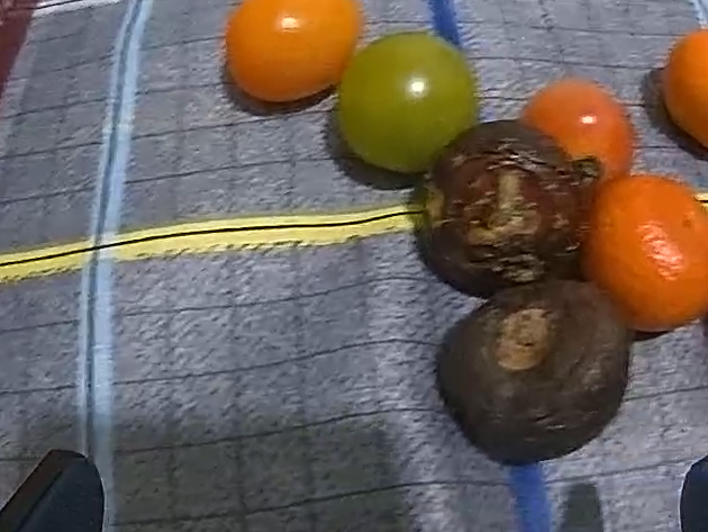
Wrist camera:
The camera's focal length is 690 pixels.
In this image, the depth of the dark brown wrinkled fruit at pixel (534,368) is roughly 5.4 inches.
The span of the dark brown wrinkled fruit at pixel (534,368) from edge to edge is 1.6 inches.
